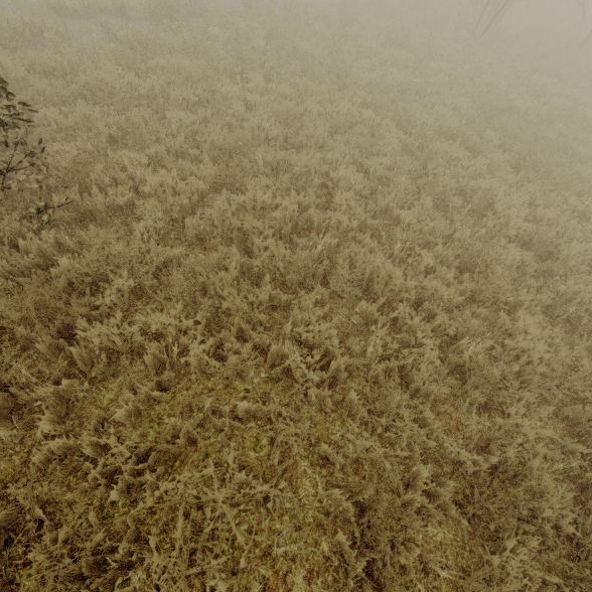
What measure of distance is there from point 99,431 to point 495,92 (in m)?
13.1

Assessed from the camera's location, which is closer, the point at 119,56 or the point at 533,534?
the point at 533,534

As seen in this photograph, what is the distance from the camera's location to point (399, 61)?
10120 mm

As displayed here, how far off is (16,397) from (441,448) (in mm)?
4263

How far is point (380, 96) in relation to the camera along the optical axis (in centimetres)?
755

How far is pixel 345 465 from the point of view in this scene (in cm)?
310

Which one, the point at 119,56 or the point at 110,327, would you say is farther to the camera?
the point at 119,56

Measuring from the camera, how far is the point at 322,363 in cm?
365

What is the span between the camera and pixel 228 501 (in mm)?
2806

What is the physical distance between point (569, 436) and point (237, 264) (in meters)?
4.57

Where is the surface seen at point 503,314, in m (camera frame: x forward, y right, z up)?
(4.33, 2.85, -0.26)

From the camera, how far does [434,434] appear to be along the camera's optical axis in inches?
128

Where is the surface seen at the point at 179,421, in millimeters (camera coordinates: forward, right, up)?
(2915, -1046, -1135)

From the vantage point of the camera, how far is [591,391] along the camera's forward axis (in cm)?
409

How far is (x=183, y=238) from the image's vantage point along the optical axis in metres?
4.74

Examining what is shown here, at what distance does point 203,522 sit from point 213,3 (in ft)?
40.1

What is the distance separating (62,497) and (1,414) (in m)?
0.99

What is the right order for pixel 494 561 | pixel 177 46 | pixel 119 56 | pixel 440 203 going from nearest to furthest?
pixel 494 561 → pixel 440 203 → pixel 119 56 → pixel 177 46

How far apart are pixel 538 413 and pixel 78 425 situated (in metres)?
4.77

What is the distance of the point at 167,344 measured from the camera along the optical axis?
3.52 m

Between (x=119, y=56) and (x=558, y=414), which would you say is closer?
(x=558, y=414)

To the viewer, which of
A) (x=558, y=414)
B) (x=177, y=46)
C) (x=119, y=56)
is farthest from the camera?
(x=177, y=46)

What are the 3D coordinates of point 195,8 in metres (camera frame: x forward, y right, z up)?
(9.88, -2.97, 8.54)
